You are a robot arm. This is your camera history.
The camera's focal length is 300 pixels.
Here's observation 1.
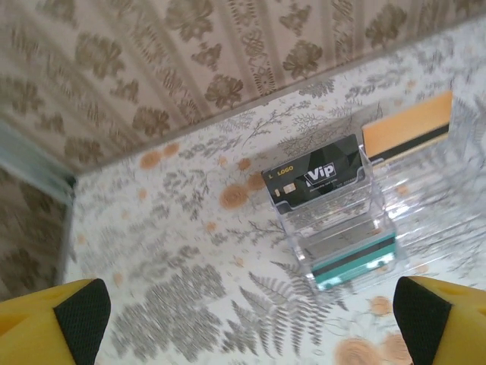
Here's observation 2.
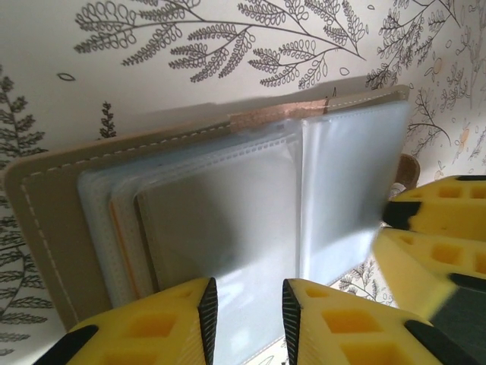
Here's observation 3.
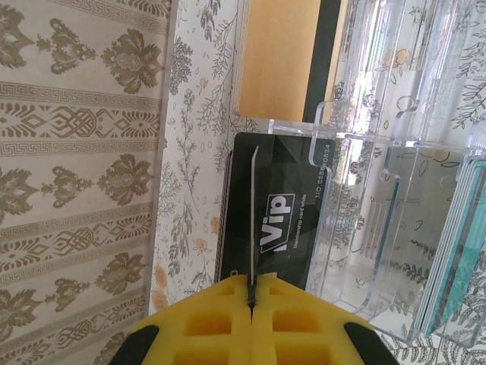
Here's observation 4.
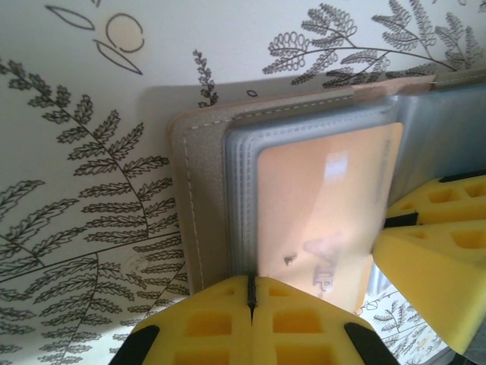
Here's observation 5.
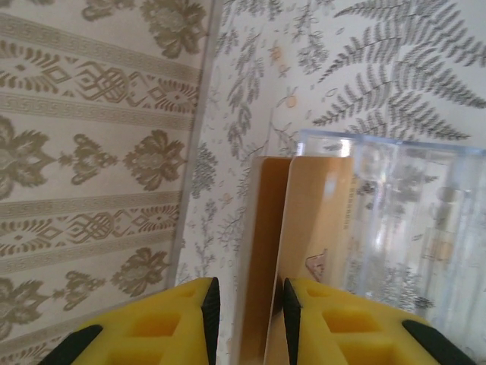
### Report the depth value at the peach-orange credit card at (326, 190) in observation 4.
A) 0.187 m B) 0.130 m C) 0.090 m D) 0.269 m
C

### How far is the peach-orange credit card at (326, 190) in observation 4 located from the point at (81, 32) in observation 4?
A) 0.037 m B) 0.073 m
B

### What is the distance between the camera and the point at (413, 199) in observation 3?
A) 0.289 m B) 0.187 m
B

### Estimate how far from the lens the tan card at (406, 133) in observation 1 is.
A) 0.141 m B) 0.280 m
B

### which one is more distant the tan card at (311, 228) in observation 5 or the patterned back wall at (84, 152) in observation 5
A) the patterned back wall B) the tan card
A

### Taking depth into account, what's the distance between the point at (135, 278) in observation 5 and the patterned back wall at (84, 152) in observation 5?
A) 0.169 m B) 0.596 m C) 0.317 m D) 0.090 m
A

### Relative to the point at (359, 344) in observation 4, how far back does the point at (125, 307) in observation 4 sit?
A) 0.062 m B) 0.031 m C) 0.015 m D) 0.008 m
B

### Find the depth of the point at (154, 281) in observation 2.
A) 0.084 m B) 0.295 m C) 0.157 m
A

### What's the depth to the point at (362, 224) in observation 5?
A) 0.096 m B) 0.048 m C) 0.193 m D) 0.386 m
C

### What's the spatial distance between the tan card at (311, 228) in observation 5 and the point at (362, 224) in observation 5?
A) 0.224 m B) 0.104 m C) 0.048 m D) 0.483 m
B

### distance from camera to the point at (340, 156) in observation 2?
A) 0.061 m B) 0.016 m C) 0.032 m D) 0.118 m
D

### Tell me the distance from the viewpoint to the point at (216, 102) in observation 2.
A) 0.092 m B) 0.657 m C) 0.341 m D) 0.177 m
A

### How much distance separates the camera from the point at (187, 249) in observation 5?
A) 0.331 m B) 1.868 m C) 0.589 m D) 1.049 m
A

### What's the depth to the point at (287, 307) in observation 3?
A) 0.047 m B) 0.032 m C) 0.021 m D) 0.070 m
D

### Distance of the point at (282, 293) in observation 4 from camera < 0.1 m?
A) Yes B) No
A

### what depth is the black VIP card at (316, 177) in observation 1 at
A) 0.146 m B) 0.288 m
B

